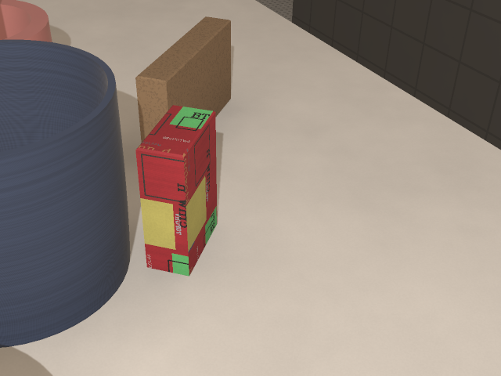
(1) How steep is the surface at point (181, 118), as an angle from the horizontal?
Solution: 0°.
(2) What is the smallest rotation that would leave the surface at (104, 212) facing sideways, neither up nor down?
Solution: 1°.
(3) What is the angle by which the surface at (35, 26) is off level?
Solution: 0°.
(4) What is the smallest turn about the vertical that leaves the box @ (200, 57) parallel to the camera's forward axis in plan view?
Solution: 18°.
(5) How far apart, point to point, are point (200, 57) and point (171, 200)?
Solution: 125 millimeters.
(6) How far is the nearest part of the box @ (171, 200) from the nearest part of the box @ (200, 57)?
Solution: 41 millimeters.
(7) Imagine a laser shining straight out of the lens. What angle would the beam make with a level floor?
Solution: 35°.
